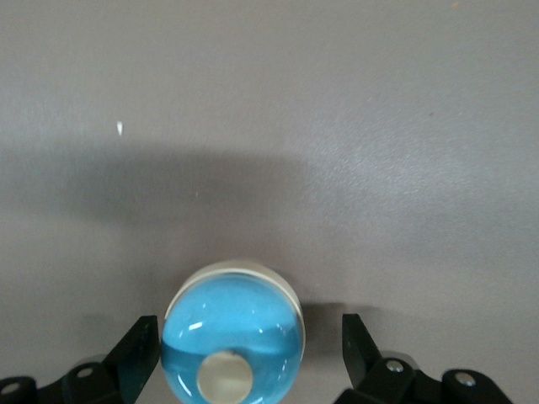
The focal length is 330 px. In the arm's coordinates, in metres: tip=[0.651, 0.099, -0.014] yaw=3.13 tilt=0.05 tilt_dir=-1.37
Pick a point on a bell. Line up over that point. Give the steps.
Bell: pixel (233, 336)
Where the gripper would land: (250, 321)
Error right in the image ≈ -0.003 m
Error up in the image ≈ 0.015 m (as if seen from straight overhead; perspective puts the point's pixel below the landing spot)
Image right, in the arm's axes = (cos(yaw), sin(yaw)) = (cos(3.13), sin(3.13)) = (-1.000, 0.012)
Image up, in the arm's axes = (-sin(yaw), cos(yaw)) = (-0.012, -1.000)
Move = error right × image right + error up × image up = -0.003 × (-1.000, 0.012) + 0.015 × (-0.012, -1.000) = (0.003, -0.015) m
New position = tip + move = (0.651, 0.099) + (0.003, -0.015) = (0.654, 0.084) m
Distance to move = √(0.003² + (-0.015)²) = 0.015 m
Already lined up (within 0.02 m)? 0.015 < 0.02, so yes
